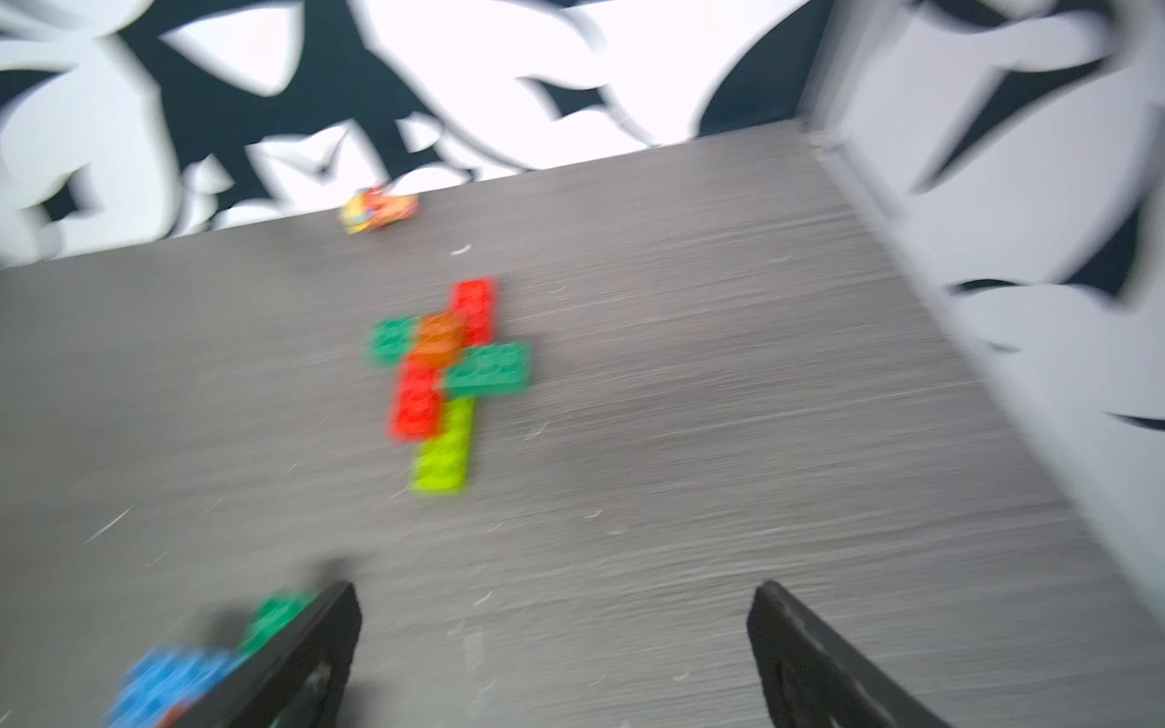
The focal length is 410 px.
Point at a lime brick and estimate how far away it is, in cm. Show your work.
Position in the image: (443, 453)
Endpoints: (423, 442), (469, 448)
Apparent size = √((469 - 423)² + (448 - 442)²) = 46 px
Physical size ≈ 3.3 cm
Depth = focal length · physical size / apparent size = 410 · 3.3 / 46 = 29.4 cm
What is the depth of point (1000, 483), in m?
0.260
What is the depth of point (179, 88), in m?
0.407
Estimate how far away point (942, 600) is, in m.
0.233
